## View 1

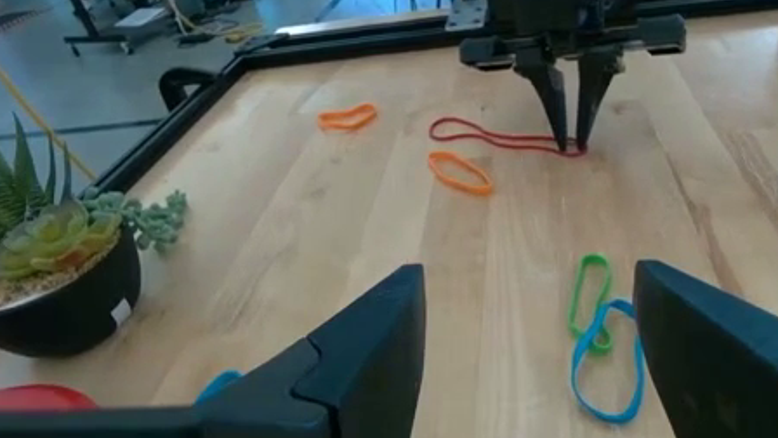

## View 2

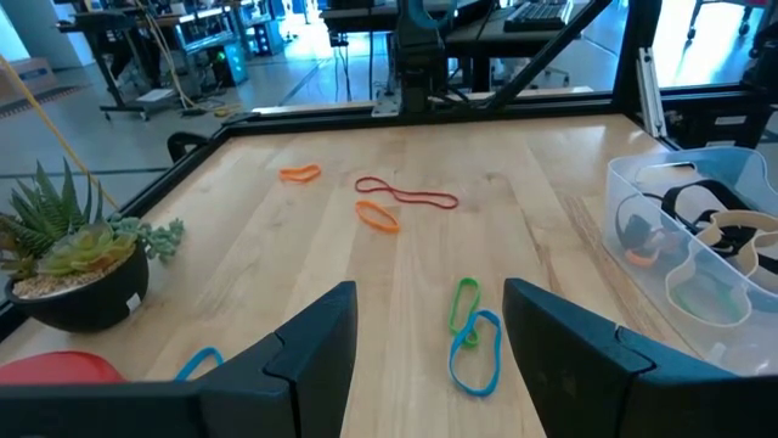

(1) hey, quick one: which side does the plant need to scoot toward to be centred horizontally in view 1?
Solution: right
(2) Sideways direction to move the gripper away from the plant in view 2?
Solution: right
